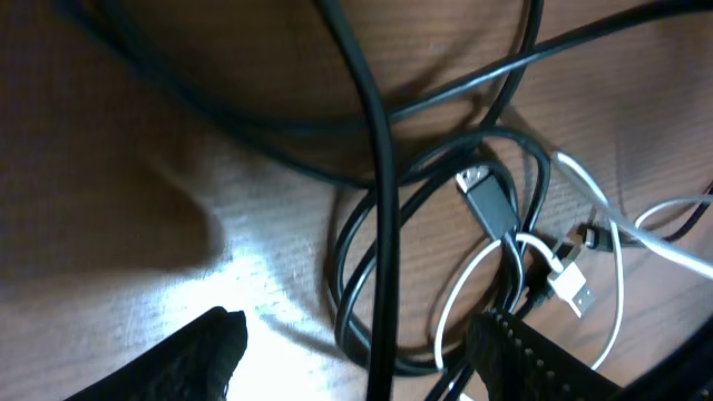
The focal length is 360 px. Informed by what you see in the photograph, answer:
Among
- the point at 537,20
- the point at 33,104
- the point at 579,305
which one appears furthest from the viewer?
the point at 579,305

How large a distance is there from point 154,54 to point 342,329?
10.5 centimetres

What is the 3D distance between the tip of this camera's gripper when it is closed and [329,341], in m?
0.049

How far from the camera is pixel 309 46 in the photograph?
10.3cm

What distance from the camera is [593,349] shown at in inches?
9.45

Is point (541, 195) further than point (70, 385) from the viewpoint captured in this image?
Yes

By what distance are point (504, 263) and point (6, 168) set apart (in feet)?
0.578

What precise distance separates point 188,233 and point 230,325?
2.9 cm

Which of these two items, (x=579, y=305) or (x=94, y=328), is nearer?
(x=94, y=328)

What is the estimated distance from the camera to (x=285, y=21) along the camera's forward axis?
98 millimetres

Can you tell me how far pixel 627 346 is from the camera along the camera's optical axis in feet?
0.865

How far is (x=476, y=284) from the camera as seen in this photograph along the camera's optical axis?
0.167m

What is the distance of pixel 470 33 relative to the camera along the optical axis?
124 mm

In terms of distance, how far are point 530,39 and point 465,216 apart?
0.071m

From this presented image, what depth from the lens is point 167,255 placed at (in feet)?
0.339

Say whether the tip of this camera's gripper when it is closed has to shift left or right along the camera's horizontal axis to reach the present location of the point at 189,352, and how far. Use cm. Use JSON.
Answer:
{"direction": "left", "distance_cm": 3.4}

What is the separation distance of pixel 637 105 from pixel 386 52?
147 millimetres

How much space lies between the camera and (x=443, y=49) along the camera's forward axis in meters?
0.122

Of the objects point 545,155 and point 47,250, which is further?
point 545,155

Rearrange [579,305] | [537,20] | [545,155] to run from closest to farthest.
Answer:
[537,20] < [545,155] < [579,305]

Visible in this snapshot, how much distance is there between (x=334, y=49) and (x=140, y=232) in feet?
0.246

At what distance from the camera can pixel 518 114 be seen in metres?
0.146

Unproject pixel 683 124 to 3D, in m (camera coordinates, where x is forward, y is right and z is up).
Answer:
(0.203, 0.184, 0.044)

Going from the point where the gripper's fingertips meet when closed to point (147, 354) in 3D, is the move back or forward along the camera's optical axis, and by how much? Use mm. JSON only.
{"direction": "back", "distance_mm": 27}

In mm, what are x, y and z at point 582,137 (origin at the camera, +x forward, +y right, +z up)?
(168, 104, 30)

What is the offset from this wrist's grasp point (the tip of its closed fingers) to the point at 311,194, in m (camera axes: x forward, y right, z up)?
(0.022, -0.014, 0.036)

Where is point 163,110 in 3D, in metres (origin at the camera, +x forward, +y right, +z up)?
(0.092, -0.050, 0.023)
